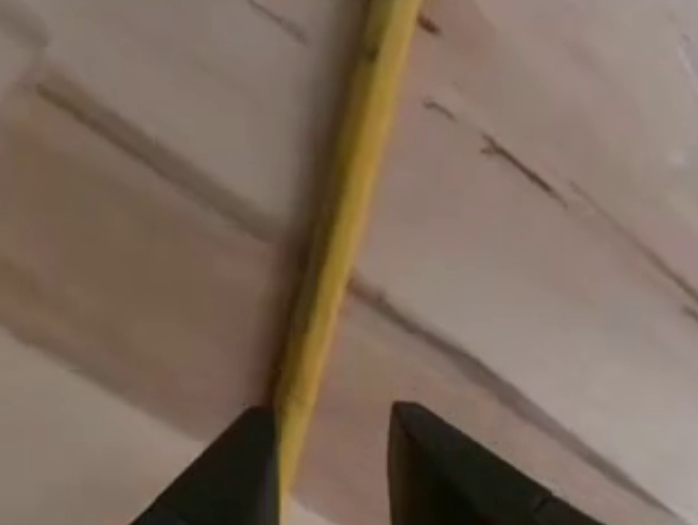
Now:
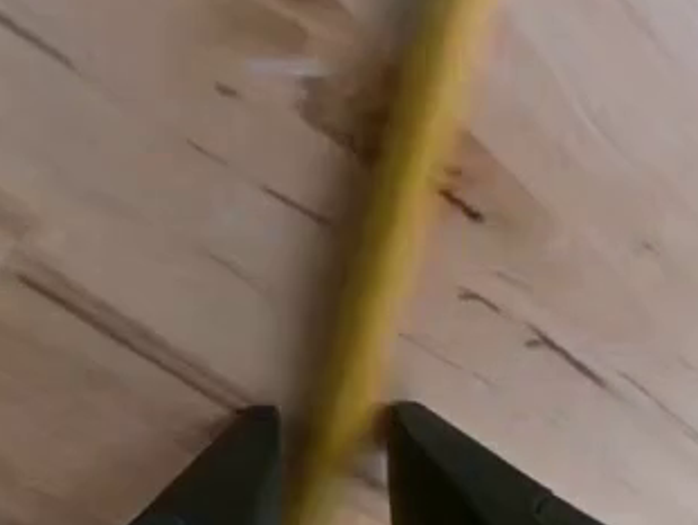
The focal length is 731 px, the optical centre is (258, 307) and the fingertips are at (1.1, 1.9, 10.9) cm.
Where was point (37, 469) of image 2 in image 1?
[61, 281]
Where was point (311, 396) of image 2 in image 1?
[312, 222]
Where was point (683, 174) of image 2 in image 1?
out of view
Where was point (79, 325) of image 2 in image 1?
[94, 137]
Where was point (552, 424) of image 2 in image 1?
[511, 231]
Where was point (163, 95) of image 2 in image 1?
out of view
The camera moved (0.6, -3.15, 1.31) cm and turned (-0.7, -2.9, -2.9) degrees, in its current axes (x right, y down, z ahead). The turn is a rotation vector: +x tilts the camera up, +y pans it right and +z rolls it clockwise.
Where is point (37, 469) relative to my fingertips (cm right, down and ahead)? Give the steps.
Same point in image 1: (61, 281)
Lens distortion: small
Without the rotation = (61, 281) rotated by (0.7, 2.9, 2.9) degrees = (102, 264)
Shift in y = 264 − 469 = -205 px
Pixels from centre = 264 − 307 = -43 px
Depth = (focal length × move down − pixels from centre × move ahead) ÷ shift = (731 × (-3.15) − (-43) × 1.31) ÷ (-205) = (-2302.65 − (-56.33)) ÷ (-205) = -2246.32 ÷ (-205) = 11.0 cm
Right of the camera = (x − centre x) × depth ÷ focal length = (37 − 258) × 11.0 ÷ 731 = -3.3 cm
Down from the camera = (y − centre y) × depth ÷ focal length = (469 − 307) × 11.0 ÷ 731 = 2.4 cm
Offset = (right, down, depth) − fingertips = (-3.3, 2.4, 11.0) − (1.1, 1.9, 10.9) = (-4.4, 0.5, 0.1) cm
Would closing now pinch that exact spot? maybe
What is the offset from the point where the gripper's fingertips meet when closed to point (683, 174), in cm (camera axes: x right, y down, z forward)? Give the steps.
Same point in image 1: out of view, so can't triangulate
Depth ≈ 10.2 cm
Right of the camera = (x − centre x) × depth ÷ focal length = (683 − 258) × 10.2 ÷ 731 = 5.9 cm
Down from the camera = (y − centre y) × depth ÷ focal length = (174 − 307) × 10.2 ÷ 731 = -1.9 cm
Offset = (right, down, depth) − fingertips = (5.9, -1.9, 10.2) − (1.1, 1.9, 10.9) = (4.8, -3.8, -0.7) cm
Would closing now pinch that exact spot? no
